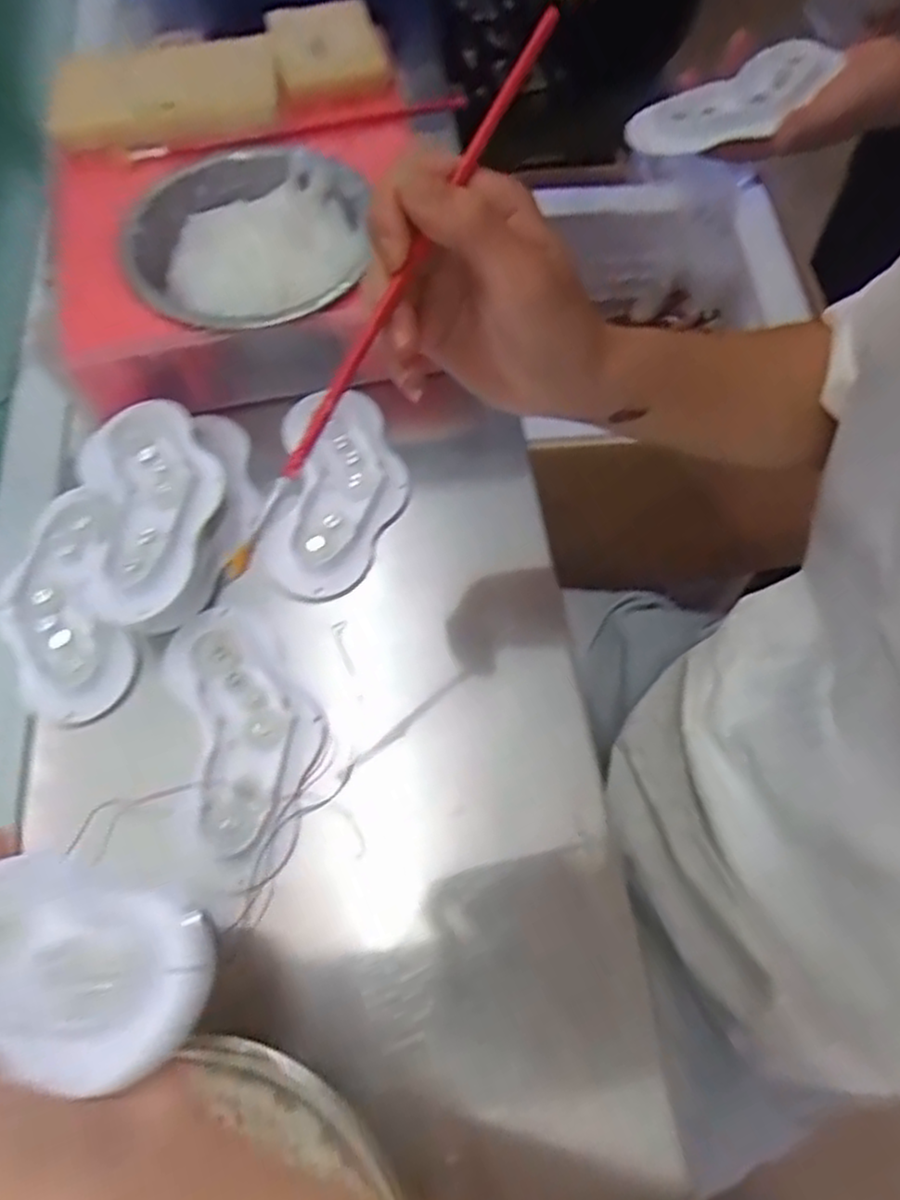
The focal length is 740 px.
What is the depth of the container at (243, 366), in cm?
50.7
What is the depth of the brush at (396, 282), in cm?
27.2
